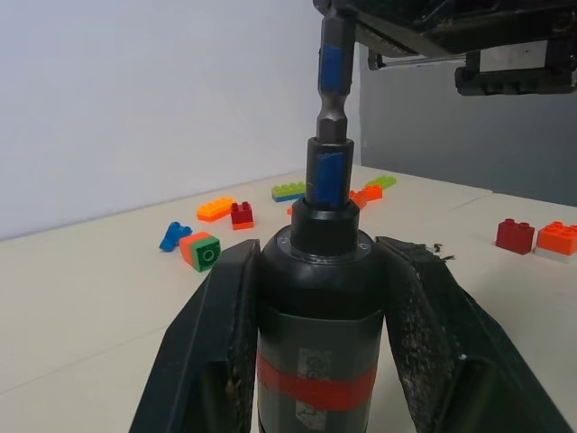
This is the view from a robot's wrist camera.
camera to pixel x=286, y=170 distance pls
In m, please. Looks like 0.823 m.
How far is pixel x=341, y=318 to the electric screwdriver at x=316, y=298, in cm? Just about 0.7 cm.
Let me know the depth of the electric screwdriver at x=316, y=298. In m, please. 0.079 m.
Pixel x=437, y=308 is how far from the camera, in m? Approximately 0.064 m.
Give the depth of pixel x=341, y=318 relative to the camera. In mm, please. That's 80 mm.
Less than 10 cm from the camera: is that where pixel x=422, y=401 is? Yep.
